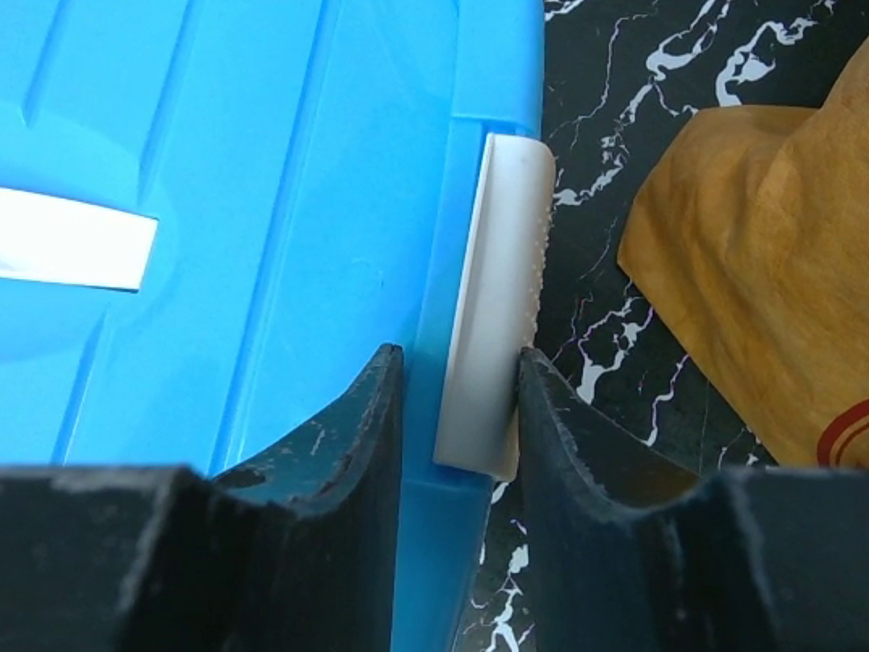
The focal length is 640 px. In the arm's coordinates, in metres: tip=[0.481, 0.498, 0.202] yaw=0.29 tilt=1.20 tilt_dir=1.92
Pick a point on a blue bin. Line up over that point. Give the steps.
Blue bin: pixel (278, 73)
Spot straight below the gripper: (465, 365)
Offset right in the picture ~ -0.054 m
Offset up in the picture ~ 0.086 m
Picture right, in the arm's axes = (cos(yaw), sin(yaw)) = (cos(0.29), sin(0.29)) = (0.958, 0.286)
Picture up, in the arm's axes = (-sin(yaw), cos(yaw)) = (-0.286, 0.958)
Move = offset right * picture right + offset up * picture up = -0.054 * (0.958, 0.286) + 0.086 * (-0.286, 0.958) = (-0.076, 0.067) m
Target = tip + move = (0.481, 0.498) + (-0.076, 0.067) = (0.405, 0.565) m
Length of the move = sqrt((-0.076)**2 + 0.067**2) = 0.101 m
Lined up to begin with (within 0.02 m)? 0.101 >= 0.02, so no
